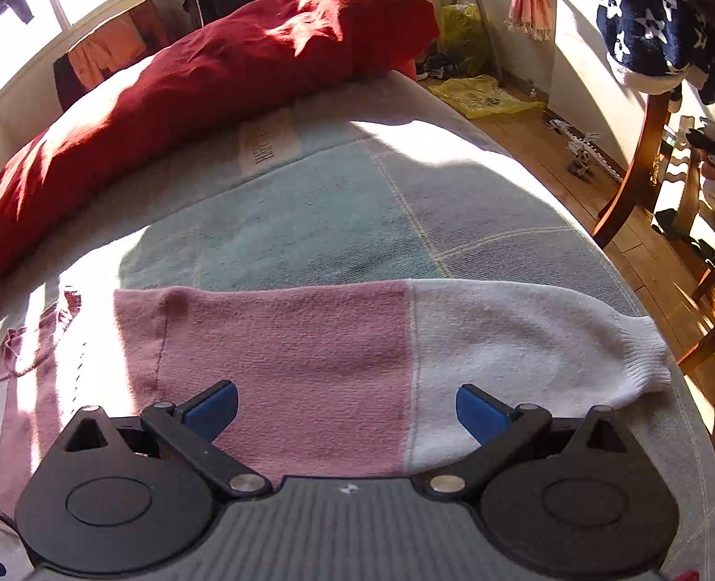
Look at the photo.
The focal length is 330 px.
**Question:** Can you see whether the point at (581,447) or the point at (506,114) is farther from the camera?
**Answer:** Of the point at (581,447) and the point at (506,114), the one farther from the camera is the point at (506,114).

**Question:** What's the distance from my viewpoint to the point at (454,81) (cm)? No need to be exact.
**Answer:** The point at (454,81) sits 149 cm from the camera.

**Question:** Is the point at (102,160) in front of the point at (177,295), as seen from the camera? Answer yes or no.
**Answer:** No

